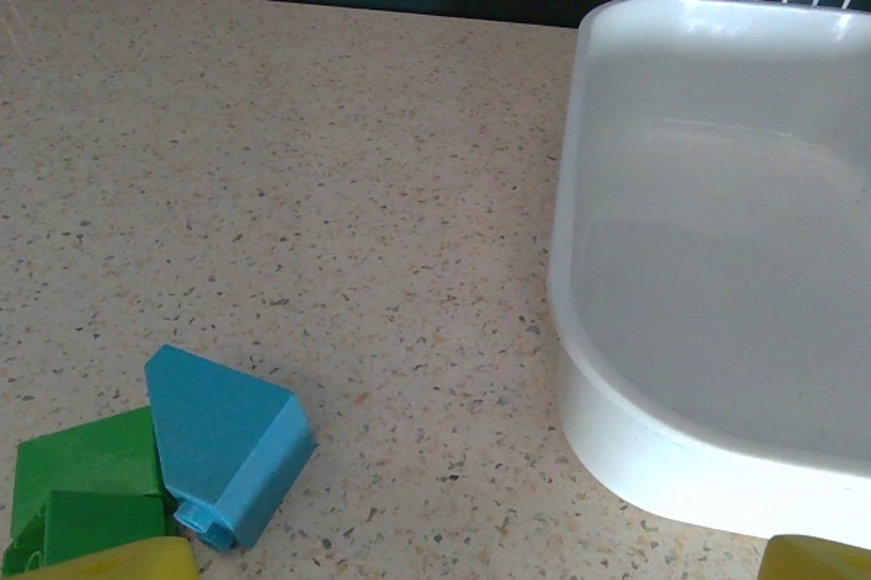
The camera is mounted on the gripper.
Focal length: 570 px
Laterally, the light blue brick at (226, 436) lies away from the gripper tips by 7cm to the left.
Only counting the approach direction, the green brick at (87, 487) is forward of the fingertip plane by 6cm.
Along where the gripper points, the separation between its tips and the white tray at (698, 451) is 4cm.
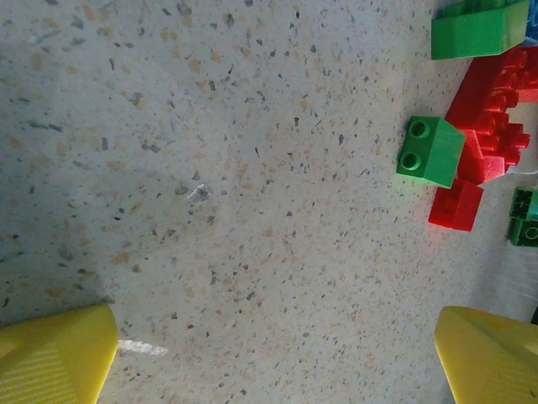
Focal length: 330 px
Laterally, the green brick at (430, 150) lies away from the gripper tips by 8cm to the right.
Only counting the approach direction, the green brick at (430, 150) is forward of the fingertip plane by 9cm.
